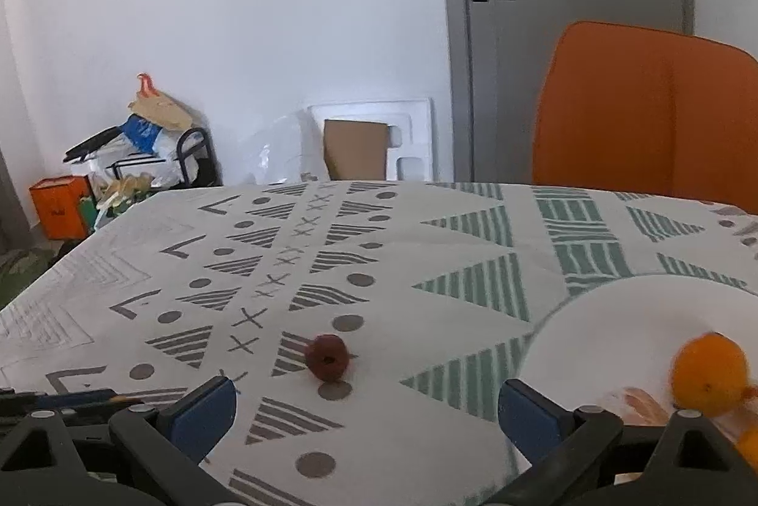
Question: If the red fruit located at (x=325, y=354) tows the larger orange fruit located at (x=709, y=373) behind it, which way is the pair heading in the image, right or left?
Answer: left

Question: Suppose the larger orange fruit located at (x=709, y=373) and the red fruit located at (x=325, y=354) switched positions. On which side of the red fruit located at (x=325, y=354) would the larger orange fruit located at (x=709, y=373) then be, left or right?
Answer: left

